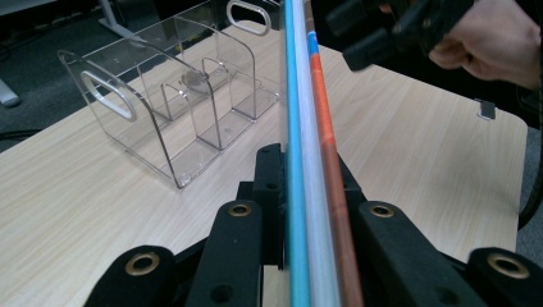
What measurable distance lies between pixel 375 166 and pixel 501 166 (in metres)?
0.181

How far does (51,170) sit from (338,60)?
51.1 centimetres

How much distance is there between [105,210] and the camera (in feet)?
1.073

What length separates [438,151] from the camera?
1.333 feet

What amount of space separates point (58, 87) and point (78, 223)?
153.9 centimetres

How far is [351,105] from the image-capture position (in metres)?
0.469

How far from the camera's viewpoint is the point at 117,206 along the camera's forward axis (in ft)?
1.086

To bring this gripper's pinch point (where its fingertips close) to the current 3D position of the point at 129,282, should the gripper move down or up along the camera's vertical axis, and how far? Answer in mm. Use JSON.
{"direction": "down", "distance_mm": 18}

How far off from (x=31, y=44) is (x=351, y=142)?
2208mm

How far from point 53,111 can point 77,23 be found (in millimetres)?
954

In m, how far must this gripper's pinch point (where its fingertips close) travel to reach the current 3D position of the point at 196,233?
0.235

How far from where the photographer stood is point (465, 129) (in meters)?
0.437

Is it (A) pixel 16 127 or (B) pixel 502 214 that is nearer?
(B) pixel 502 214

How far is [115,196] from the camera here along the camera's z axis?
339mm

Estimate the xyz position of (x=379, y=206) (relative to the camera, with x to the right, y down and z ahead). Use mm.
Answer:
(29, 14, 75)

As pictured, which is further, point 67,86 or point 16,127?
point 67,86

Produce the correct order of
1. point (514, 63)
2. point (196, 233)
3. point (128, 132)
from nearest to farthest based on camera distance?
point (514, 63)
point (196, 233)
point (128, 132)

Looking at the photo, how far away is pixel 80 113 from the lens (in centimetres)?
43.5

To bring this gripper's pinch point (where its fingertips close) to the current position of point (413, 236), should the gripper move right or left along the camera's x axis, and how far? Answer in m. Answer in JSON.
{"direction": "right", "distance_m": 0.023}

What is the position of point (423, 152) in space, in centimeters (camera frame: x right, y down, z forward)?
(22.1, -0.1, 40.3)

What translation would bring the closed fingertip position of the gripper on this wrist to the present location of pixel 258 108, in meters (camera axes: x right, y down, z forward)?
(-0.032, -0.082, 0.342)

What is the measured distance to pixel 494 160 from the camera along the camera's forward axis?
0.397 metres

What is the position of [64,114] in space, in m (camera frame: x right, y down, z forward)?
(-1.005, -0.190, 1.338)

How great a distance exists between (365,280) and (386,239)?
0.039 ft

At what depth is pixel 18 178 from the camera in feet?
1.155

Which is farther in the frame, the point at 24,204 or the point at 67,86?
the point at 67,86

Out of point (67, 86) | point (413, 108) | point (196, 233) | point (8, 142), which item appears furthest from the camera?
point (67, 86)
